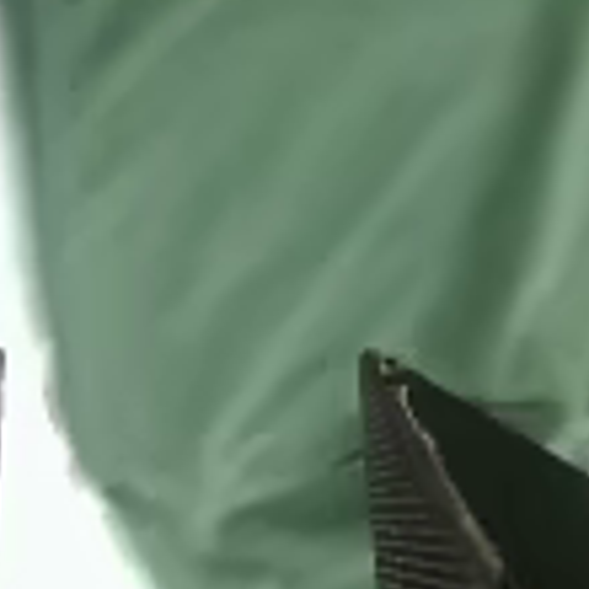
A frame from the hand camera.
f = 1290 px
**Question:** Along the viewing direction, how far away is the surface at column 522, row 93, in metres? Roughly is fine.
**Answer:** It's 0.32m away.

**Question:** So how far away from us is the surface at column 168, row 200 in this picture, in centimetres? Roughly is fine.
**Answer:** Looks like 25cm.

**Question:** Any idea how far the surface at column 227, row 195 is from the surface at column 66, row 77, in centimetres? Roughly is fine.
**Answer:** That's roughly 5cm.

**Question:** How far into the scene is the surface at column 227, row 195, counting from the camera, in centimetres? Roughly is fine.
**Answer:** Depth: 26cm.

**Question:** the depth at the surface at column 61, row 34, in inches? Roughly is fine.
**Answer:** Around 8in.

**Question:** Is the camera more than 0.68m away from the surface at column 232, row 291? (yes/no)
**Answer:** no

